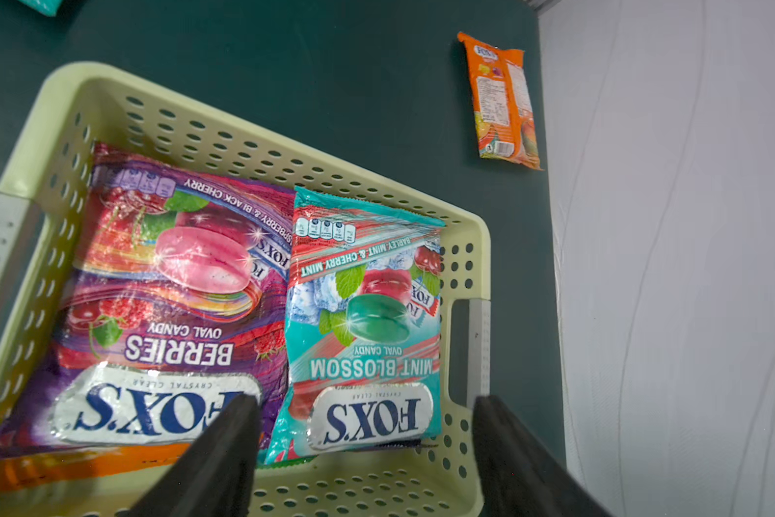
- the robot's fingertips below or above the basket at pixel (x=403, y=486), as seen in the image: above
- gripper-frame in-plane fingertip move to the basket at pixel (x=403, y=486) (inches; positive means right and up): 1.3, -8.0
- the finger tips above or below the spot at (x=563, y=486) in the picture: above
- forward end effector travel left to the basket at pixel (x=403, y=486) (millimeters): 86
